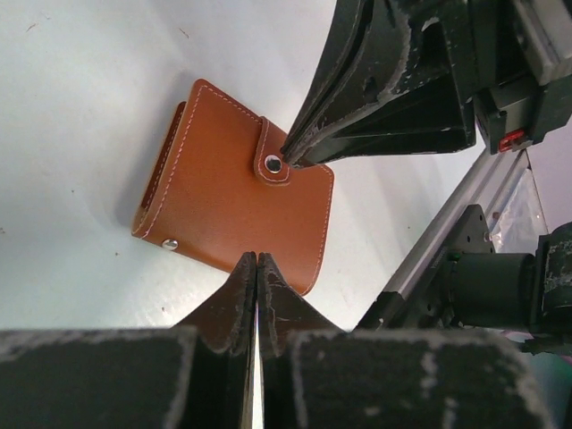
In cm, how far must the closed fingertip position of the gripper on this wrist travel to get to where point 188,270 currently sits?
5.0

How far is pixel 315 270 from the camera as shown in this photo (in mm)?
220

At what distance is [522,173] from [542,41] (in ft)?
1.740

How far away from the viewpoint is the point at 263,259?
137 millimetres

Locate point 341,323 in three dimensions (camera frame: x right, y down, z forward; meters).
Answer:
(0.037, 0.073, 0.258)

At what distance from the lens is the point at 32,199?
5.50 inches

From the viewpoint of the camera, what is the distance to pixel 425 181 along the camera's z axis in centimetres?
35.4

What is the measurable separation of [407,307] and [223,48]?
22.6 cm

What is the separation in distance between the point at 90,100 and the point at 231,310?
0.399 feet

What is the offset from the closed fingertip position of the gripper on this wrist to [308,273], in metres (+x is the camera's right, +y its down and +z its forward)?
(0.024, 0.015, 0.067)

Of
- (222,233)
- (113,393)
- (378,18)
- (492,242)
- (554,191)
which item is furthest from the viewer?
(554,191)

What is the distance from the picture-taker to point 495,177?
1.524ft

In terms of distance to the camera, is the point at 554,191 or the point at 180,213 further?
the point at 554,191

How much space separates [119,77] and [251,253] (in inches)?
3.98

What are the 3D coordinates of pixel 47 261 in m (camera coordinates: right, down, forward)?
(-0.092, 0.018, 0.142)

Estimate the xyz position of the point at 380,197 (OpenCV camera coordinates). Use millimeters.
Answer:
(72, -13, 302)

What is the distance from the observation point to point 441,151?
16.2 centimetres

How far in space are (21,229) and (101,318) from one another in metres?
0.047

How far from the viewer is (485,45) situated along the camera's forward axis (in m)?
0.090

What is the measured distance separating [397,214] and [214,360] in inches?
11.51

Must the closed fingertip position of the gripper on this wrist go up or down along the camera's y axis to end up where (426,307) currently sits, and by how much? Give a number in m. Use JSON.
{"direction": "down", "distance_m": 0.055}

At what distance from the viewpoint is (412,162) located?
0.340 m

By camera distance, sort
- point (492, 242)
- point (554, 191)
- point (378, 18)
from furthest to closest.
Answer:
point (554, 191) → point (492, 242) → point (378, 18)

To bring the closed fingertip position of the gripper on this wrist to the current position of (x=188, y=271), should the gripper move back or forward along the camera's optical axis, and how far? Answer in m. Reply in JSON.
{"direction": "forward", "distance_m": 0.034}

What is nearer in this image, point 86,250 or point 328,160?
point 86,250

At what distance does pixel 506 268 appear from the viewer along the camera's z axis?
1.008 ft

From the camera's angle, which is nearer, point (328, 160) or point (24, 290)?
point (24, 290)
